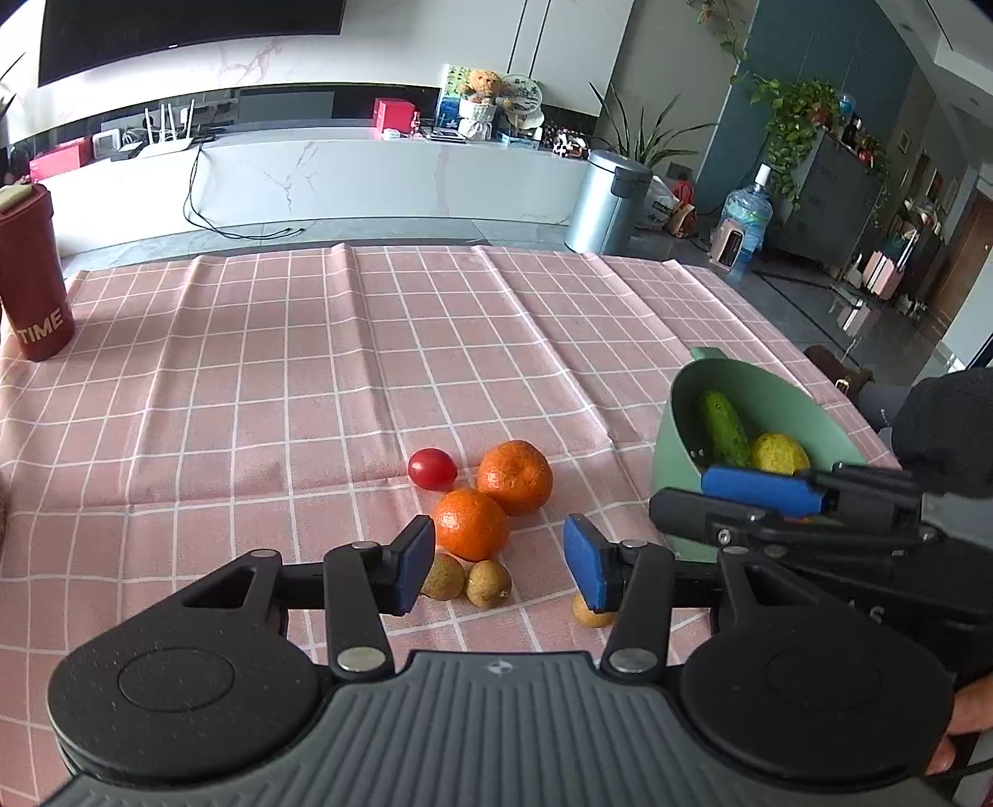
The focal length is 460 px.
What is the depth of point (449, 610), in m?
0.23
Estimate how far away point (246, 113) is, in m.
1.27
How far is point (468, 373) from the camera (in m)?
0.38
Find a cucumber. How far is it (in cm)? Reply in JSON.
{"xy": [722, 424], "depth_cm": 30.3}
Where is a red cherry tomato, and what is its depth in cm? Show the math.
Pixel: (432, 469)
Edges: (408, 469), (457, 469)
Size in the image = 457 - 408 = 49 px
True size ≈ 3.0 cm
Distance = focal length · true size / size in the image = 460 · 3.0 / 49 = 28.2 cm
